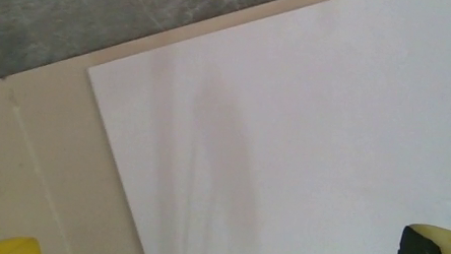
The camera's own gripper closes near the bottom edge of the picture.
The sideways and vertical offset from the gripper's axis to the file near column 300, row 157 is 3.4 cm right and 2.3 cm down.
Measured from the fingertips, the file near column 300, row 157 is 8.1 cm away.
